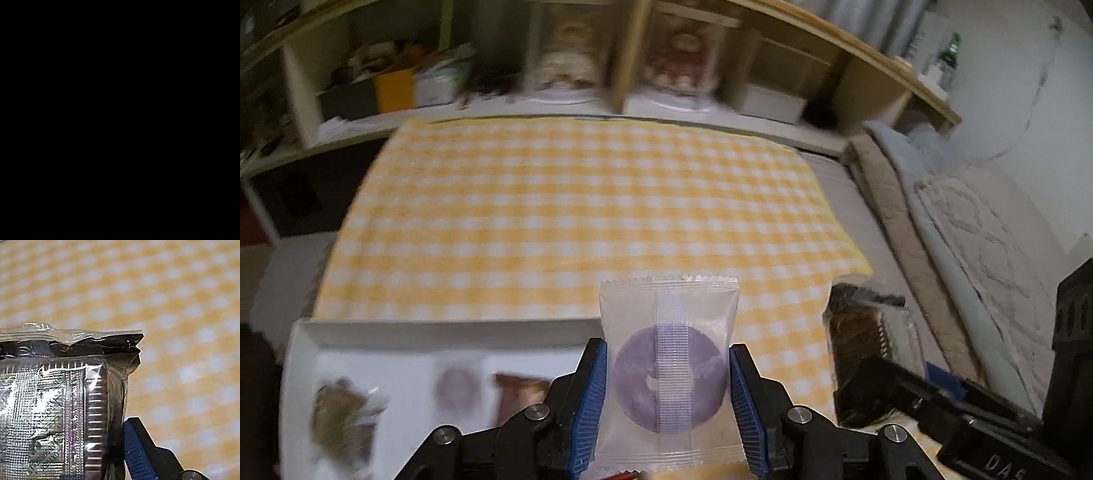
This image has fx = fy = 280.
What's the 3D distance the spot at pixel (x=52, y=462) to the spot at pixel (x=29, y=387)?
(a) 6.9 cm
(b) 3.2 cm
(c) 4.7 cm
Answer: (b)
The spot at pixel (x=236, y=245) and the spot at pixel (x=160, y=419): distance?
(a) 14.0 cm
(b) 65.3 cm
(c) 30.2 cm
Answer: (c)
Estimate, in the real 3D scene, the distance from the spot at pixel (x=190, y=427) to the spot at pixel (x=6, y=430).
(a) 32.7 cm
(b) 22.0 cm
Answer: (b)
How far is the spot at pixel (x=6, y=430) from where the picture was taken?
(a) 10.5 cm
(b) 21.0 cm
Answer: (a)
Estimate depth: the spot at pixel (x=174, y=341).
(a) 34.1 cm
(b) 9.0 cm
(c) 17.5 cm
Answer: (a)
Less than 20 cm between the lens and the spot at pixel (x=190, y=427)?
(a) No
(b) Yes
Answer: (a)
